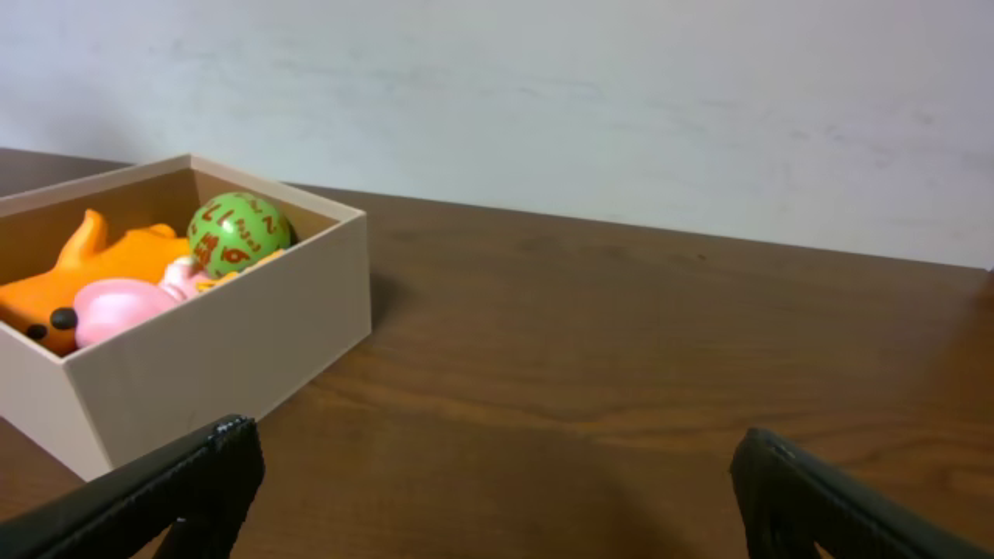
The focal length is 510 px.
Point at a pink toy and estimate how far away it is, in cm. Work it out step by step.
Position in the image: (115, 303)
Edge pixels: (78, 320), (195, 266)
Apparent size = sqrt((195 - 78)^2 + (320 - 266)^2) = 129 px
Actual size: about 7.5 cm
Depth = focal length * actual size / apparent size = 510 * 7.5 / 129 = 29.7 cm
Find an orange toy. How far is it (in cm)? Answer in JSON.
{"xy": [36, 297], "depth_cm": 29.3}
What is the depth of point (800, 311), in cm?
47.5
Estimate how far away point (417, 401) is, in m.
0.332
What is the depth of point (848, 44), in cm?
49.5
